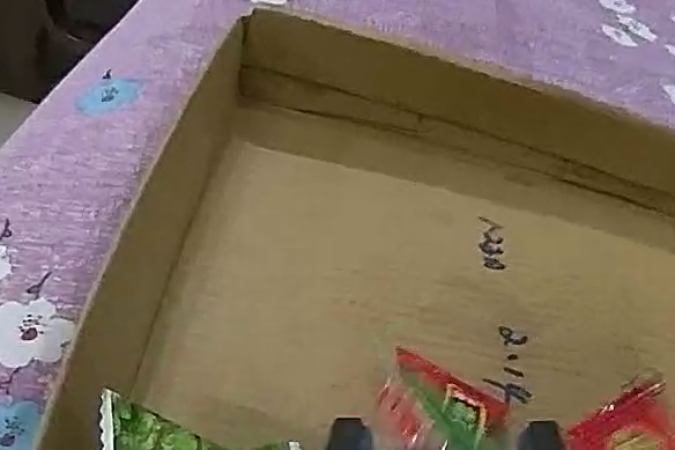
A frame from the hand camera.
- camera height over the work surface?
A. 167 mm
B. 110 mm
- A.
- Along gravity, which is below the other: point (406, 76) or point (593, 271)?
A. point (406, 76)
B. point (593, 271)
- B.
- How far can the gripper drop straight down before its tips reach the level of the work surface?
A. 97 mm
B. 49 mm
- B.
